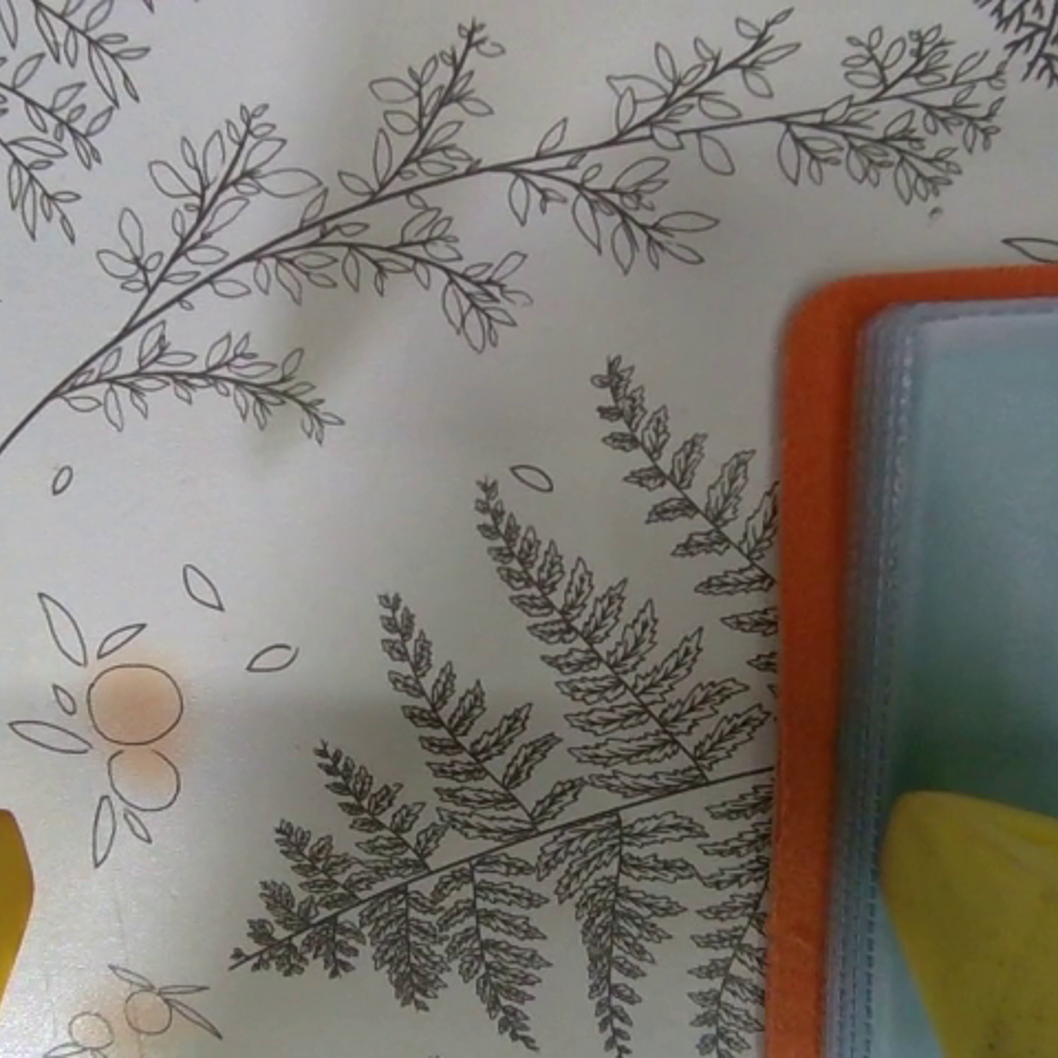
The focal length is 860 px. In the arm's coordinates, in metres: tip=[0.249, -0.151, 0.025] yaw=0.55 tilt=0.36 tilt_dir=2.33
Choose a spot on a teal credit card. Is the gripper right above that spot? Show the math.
Teal credit card: pixel (990, 651)
Spot straight below the gripper: (461, 796)
Error right in the picture ≈ 0.057 m
Error up in the picture ≈ 0.021 m
Picture right, in the arm's axes = (cos(yaw), sin(yaw)) = (cos(0.55), sin(0.55)) = (0.853, 0.523)
Picture up, in the arm's axes = (-sin(yaw), cos(yaw)) = (-0.523, 0.853)
Move = error right × picture right + error up × picture up = 0.057 × (0.853, 0.523) + 0.021 × (-0.523, 0.853) = (0.038, 0.048) m
Goal = tip + move = (0.249, -0.151) + (0.038, 0.048) = (0.287, -0.103) m
Distance to move = √(0.038² + 0.048²) = 0.061 m
Lined up (within 0.02 m)? 0.061 ≥ 0.02, so no
